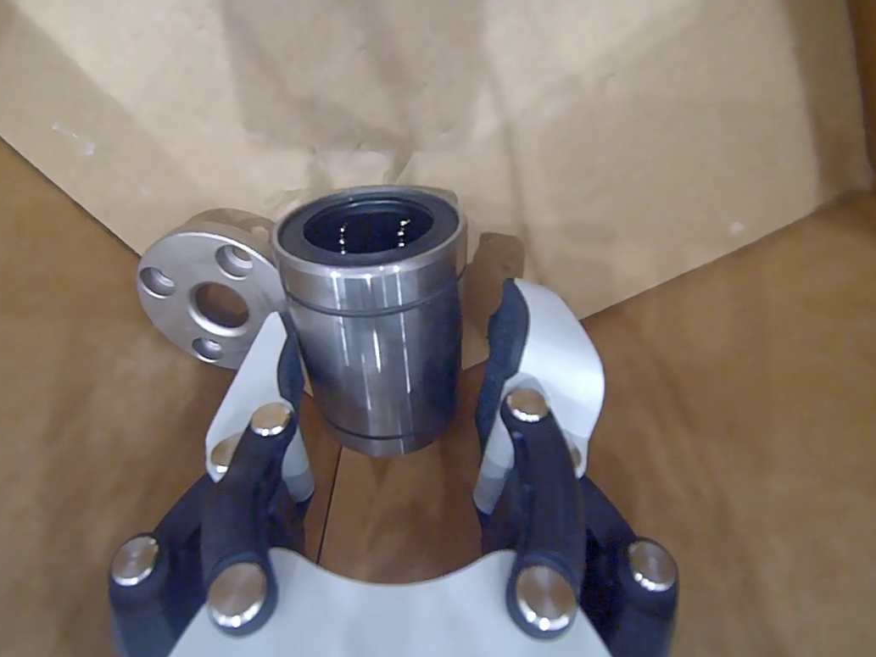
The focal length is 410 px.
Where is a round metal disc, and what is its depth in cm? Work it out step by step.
Location: (200, 298)
Endpoints: (168, 339), (263, 218)
Apparent span = √((263 - 168)² + (339 - 218)²) = 154 px
Actual span ≈ 5.4 cm
Depth = focal length · actual span / apparent span = 410 · 5.4 / 154 = 14.4 cm
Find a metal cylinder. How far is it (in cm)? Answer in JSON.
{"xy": [371, 325], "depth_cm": 9.5}
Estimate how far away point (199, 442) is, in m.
0.14
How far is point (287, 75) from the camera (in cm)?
10.8
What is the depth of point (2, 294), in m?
0.11
